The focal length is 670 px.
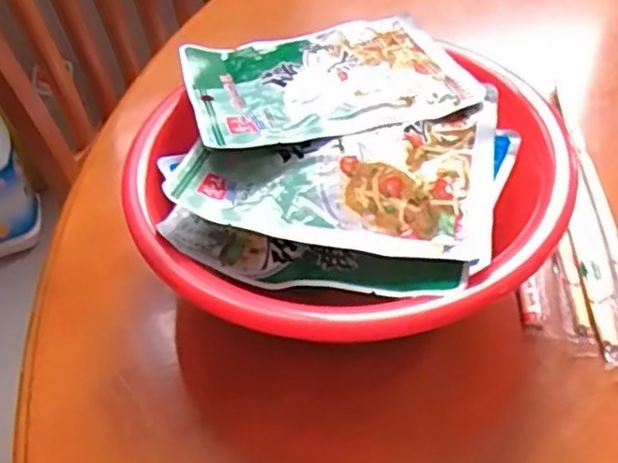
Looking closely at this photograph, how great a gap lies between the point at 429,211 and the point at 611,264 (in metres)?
0.13

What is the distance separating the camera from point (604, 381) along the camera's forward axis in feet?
1.11

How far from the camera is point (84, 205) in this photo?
1.450 ft

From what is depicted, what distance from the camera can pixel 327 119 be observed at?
0.35 meters

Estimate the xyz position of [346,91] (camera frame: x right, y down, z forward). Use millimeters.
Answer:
(21, -77, 368)

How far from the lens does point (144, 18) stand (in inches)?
46.64

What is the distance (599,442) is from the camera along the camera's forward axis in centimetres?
31.9

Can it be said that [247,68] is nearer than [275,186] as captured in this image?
No

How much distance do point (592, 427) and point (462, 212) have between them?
116mm

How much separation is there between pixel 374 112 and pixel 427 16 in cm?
24.6

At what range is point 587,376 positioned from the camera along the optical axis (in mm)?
341

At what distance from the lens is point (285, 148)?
1.124ft

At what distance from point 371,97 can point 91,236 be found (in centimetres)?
19.8

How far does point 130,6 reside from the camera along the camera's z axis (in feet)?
3.75

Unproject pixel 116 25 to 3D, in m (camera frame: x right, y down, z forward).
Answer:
(-0.351, -0.376, 1.188)

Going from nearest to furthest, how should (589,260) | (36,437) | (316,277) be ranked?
(316,277), (36,437), (589,260)

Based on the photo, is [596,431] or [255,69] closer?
[596,431]

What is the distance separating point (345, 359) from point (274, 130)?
0.419ft

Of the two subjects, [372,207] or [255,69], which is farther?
[255,69]

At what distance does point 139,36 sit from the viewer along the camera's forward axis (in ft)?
4.04

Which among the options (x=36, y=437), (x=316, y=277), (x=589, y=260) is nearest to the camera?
(x=316, y=277)

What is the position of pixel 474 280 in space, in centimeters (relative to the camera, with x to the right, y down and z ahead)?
(7.1, 2.1, 29.5)

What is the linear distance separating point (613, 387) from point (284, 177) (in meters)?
0.19
